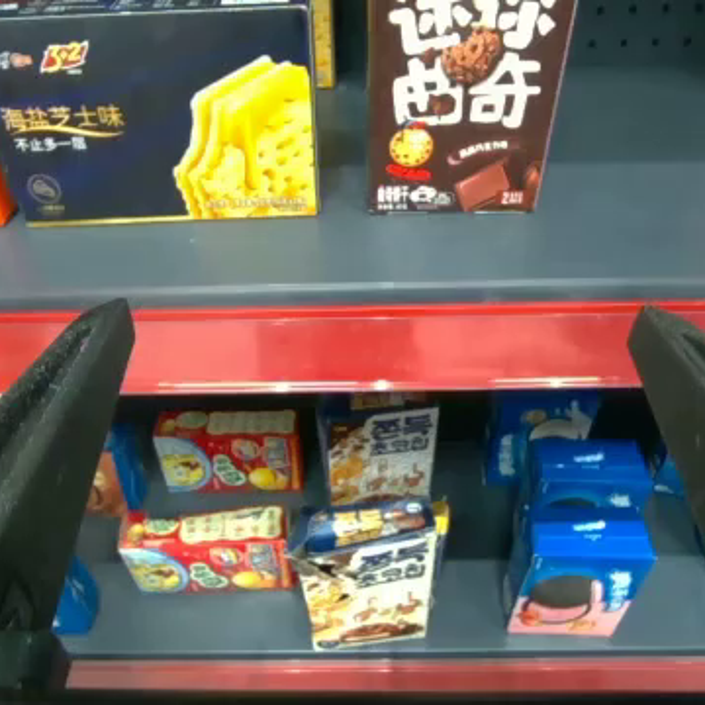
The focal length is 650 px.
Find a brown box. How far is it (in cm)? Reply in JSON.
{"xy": [469, 57], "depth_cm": 29.5}
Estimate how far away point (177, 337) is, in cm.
29.9
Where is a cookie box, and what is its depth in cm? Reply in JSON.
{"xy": [202, 551], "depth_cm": 57.4}
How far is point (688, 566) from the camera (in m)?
0.63
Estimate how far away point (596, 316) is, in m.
0.29
